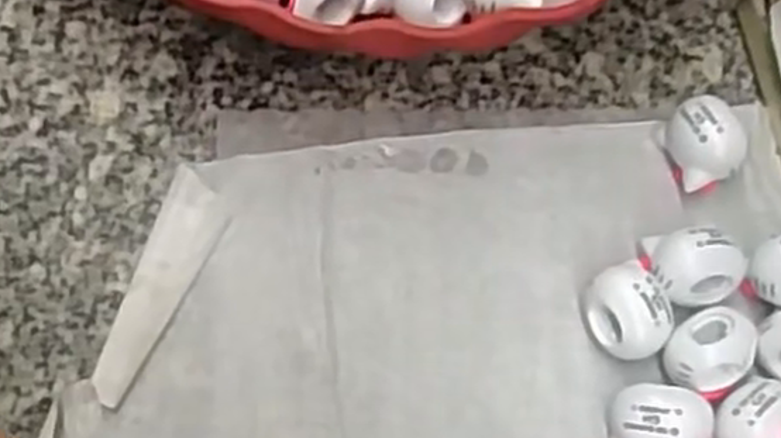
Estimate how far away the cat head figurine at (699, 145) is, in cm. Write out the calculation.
Opposite edges: (685, 100), (723, 183)
Physical size ≈ 2.6 cm
Size in pixels = √((723 − 685)² + (183 − 100)²) = 91 px
Focal length ≈ 1020 px
Distance from the camera = focal length × physical size ÷ size in pixels = 1020 × 2.6 ÷ 91 = 29.1 cm
